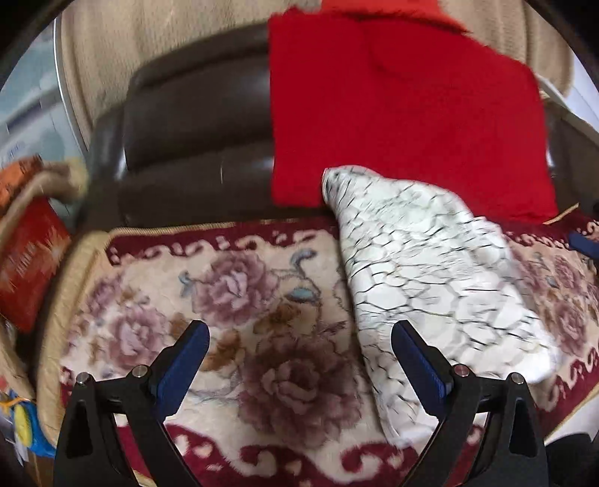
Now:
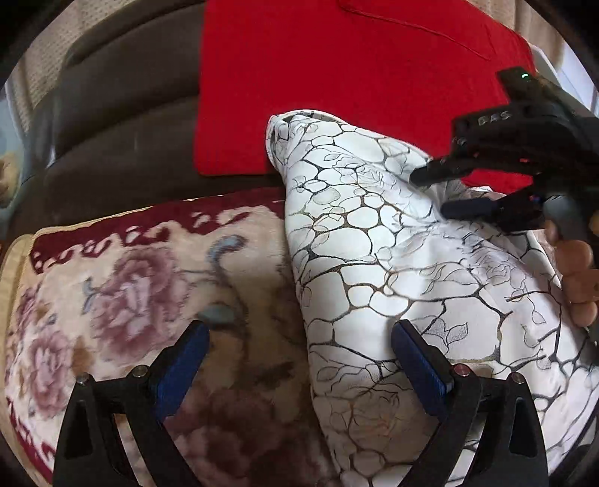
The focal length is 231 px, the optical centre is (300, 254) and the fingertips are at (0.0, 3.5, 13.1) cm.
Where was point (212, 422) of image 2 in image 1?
[295, 356]
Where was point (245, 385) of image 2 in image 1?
[318, 333]
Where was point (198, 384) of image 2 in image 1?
[288, 334]
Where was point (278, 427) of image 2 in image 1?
[336, 356]
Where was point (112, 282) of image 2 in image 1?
[211, 275]
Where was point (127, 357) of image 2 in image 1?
[231, 323]
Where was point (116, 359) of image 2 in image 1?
[220, 325]
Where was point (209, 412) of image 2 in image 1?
[294, 350]
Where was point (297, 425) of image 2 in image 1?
[346, 355]
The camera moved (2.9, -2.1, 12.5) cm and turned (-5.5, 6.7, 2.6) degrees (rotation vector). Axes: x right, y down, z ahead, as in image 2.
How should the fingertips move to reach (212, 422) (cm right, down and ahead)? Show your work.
In image 1: (295, 356)
Lens distortion: too large to triangulate
Depth ≈ 11.1 cm
Right of the camera ≈ -5.6 cm
Down from the camera ≈ 10.8 cm
From the fingertips = (right, down, depth) - fingertips = (-5.6, 10.8, 11.1) - (0.0, 3.5, 13.1) = (-5.6, 7.3, -2.0) cm
Is that point where the fingertips would close? no
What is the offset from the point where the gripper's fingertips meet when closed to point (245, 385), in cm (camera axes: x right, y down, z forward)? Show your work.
In image 1: (318, 333)
Lens distortion: too large to triangulate
Depth ≈ 13.0 cm
Right of the camera ≈ -3.6 cm
Down from the camera ≈ 8.5 cm
From the fingertips = (right, down, depth) - fingertips = (-3.6, 8.5, 13.0) - (0.0, 3.5, 13.1) = (-3.6, 5.0, -0.1) cm
Is that point where the fingertips would close? no
